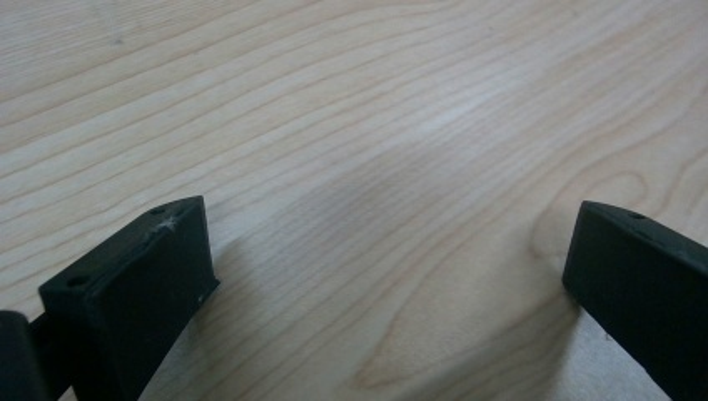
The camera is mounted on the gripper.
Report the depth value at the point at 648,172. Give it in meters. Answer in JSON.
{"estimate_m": 0.109}

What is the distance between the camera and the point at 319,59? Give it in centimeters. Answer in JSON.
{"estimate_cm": 12.8}

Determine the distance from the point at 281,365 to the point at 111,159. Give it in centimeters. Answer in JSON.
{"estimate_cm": 8.2}

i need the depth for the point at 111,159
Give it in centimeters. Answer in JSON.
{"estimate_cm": 11.1}

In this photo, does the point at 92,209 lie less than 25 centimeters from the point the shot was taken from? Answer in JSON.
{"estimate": true}

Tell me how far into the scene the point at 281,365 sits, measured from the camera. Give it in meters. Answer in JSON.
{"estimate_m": 0.088}

